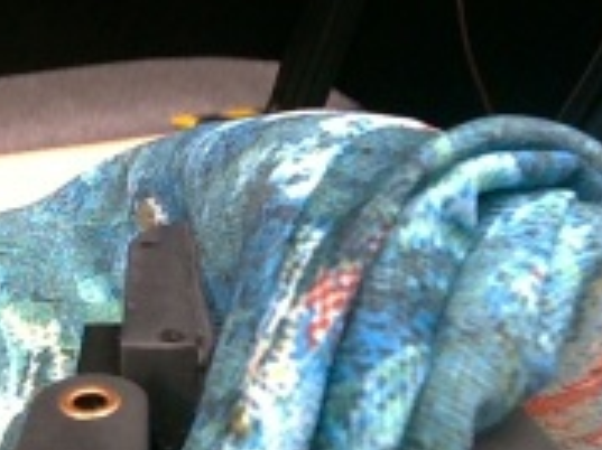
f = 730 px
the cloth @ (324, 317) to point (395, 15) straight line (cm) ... 156.1
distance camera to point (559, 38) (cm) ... 139.3
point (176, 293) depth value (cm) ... 9.1
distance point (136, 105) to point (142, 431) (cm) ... 149.5
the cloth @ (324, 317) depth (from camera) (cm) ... 7.0
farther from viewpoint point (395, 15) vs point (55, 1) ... point (395, 15)
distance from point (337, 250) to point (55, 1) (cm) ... 139.7
